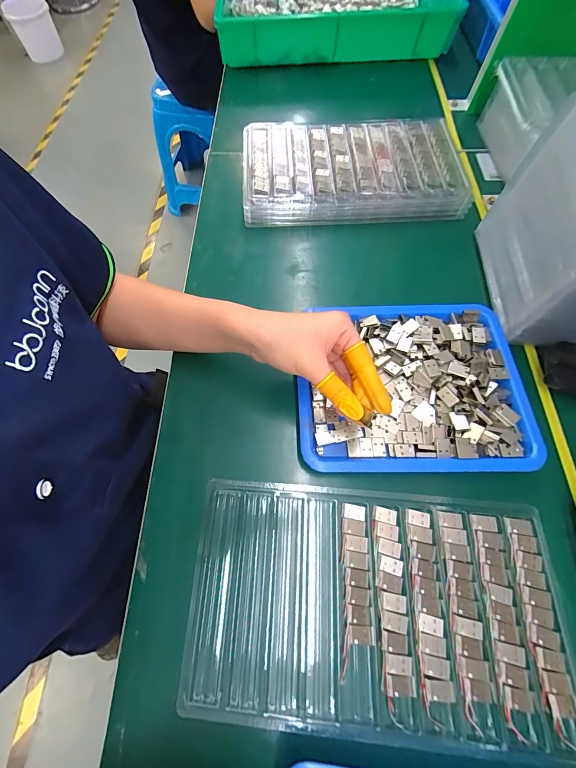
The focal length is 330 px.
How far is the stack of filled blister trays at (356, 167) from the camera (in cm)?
47.0
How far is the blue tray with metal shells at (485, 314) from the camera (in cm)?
33.5
